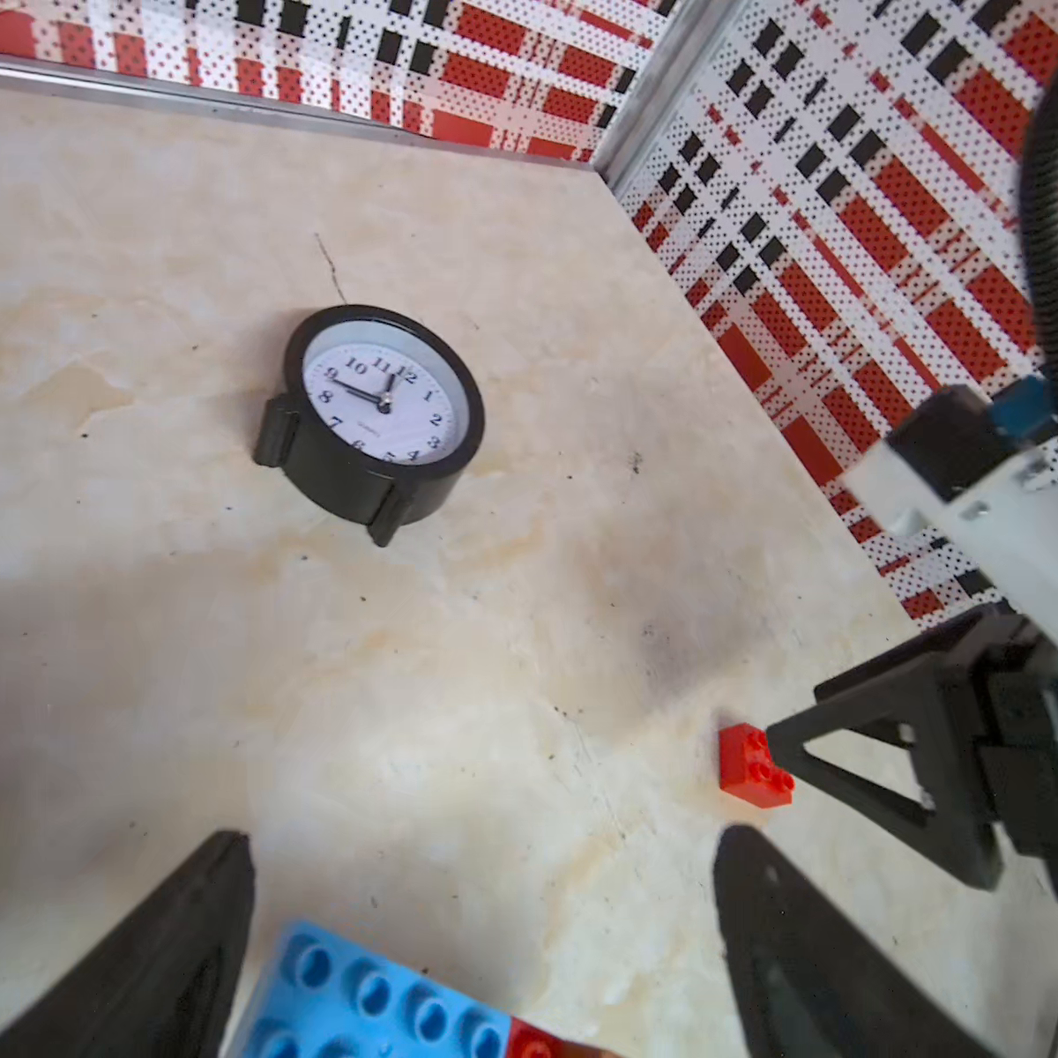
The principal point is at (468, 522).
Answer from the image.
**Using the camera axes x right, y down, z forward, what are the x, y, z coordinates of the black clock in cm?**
-5.3, -5.0, 30.0

